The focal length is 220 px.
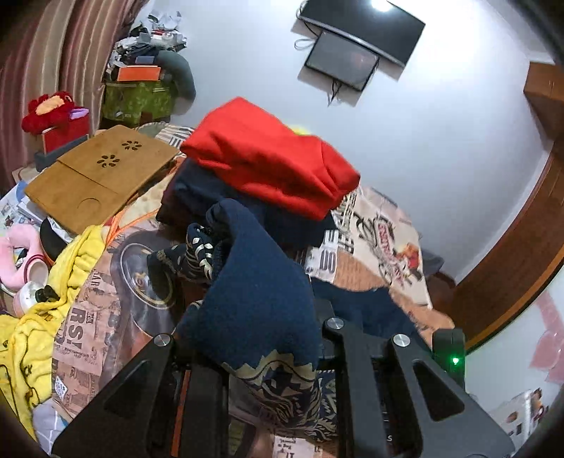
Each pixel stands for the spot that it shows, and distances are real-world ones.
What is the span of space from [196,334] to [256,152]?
238 mm

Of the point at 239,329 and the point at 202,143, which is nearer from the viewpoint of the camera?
the point at 239,329

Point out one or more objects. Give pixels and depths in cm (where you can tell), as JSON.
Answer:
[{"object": "yellow cloth", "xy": [39, 317]}, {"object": "wooden lap tray", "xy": [102, 173], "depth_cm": 45.4}, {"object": "wall screen", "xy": [356, 46]}]

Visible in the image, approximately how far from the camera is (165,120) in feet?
4.550

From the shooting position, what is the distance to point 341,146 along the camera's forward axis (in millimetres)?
1377

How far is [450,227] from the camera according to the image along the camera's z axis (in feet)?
4.938

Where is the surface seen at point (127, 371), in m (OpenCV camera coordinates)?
(-0.054, 0.050, 0.047)

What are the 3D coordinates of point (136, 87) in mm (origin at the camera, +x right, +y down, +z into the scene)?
(-904, -860, 893)

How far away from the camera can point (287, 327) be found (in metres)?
0.066

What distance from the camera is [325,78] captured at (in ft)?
3.720

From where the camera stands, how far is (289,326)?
2.59 inches

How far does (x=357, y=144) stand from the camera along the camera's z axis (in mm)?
1342

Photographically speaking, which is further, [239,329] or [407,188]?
[407,188]

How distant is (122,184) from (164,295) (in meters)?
0.412

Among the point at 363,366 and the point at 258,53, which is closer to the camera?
the point at 363,366

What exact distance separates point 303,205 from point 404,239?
2.076 feet

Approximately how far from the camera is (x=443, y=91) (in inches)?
37.46

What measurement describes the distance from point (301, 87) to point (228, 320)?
1481mm
